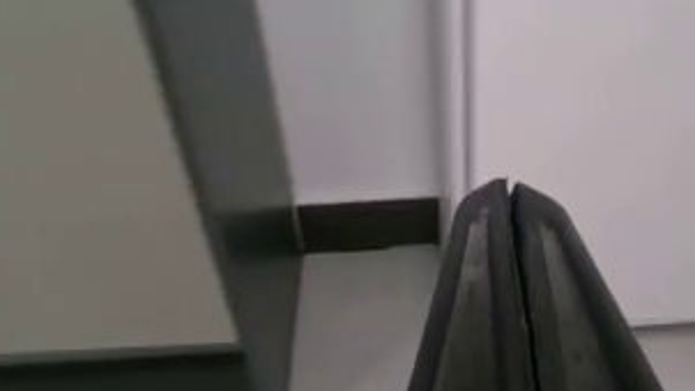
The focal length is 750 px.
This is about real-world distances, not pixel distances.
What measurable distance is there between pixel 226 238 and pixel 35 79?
0.144 meters

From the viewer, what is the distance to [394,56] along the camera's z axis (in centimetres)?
65.0

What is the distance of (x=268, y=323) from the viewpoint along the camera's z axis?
595mm

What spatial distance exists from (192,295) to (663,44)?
12.71 inches

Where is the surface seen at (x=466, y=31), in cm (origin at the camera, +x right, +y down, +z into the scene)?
(6.0, -8.2, 37.7)

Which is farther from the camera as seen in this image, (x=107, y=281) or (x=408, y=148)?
(x=408, y=148)

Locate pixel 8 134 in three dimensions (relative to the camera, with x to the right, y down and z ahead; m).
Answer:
(-0.178, -0.031, 0.427)

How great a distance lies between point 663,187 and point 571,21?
12.6 centimetres

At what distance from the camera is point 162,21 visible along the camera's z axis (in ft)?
1.305

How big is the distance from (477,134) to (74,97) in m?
0.211

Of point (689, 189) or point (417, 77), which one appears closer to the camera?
point (689, 189)

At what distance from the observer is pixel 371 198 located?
739 millimetres

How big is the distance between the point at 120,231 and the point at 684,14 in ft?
1.107

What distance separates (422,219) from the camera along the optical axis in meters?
0.752

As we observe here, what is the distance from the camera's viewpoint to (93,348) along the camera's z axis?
53.3cm

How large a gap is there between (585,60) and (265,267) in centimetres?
31.5

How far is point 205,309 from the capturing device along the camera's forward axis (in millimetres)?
507

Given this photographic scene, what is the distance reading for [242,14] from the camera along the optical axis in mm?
579

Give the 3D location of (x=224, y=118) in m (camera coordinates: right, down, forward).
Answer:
(-0.078, -0.049, 0.507)

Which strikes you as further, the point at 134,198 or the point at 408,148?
the point at 408,148

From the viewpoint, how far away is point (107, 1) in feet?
1.246
